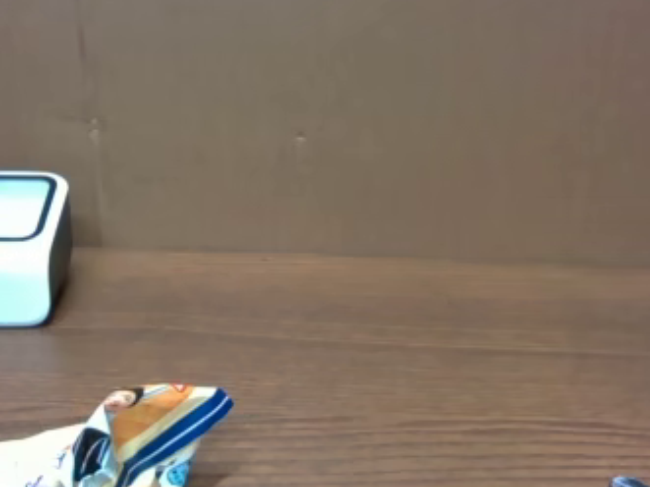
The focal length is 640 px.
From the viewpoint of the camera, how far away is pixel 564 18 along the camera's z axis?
57.3 cm

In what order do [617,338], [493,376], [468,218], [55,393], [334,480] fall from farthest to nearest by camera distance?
[468,218]
[617,338]
[493,376]
[55,393]
[334,480]

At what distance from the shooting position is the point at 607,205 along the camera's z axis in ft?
2.106

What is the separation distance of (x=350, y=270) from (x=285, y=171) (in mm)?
112

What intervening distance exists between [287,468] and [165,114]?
0.360 meters

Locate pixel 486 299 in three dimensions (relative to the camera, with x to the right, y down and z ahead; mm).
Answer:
(142, 50, 572)

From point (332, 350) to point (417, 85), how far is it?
26.0 centimetres

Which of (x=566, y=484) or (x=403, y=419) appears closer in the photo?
(x=566, y=484)

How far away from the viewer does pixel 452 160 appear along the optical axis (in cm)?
61.7

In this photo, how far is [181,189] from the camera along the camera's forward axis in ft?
2.016

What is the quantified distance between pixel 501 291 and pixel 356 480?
0.960 ft

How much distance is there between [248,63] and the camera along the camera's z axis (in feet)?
1.879

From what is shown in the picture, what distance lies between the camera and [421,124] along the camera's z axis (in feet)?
1.975

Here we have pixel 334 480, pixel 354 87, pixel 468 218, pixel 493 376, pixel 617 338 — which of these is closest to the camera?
pixel 334 480

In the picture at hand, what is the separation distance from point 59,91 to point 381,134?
0.977 feet

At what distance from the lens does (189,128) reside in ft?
1.943

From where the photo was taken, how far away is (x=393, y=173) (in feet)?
2.031

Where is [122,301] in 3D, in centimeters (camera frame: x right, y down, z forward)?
(-17.1, 4.9, 52.6)

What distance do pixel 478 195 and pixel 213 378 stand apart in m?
0.330

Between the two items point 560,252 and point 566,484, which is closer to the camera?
point 566,484

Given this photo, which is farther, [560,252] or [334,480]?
[560,252]

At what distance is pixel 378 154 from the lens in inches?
24.03

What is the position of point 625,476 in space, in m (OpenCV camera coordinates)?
(0.173, 0.135, 0.371)
